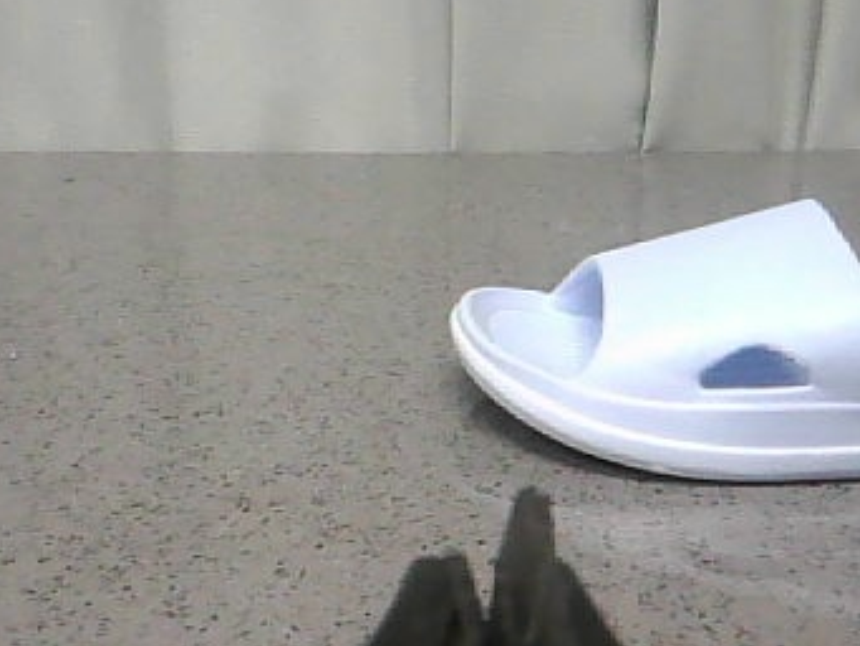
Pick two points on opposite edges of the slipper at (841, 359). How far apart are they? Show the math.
Physical size ≈ 7.4 cm
Edge pixels: (837, 229), (845, 474)
Size in the image = √((845 − 837)² + (474 − 229)²) = 245 px
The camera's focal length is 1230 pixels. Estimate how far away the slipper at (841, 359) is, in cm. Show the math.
Depth = focal length × physical size ÷ size in the image = 1230 × 7.4 ÷ 245 = 37.2 cm
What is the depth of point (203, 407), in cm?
39.1
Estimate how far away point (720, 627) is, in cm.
28.2
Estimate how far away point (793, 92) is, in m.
0.739
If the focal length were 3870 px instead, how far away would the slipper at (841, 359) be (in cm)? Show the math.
Depth = focal length × physical size ÷ size in the image = 3870 × 7.4 ÷ 245 = 116.9 cm
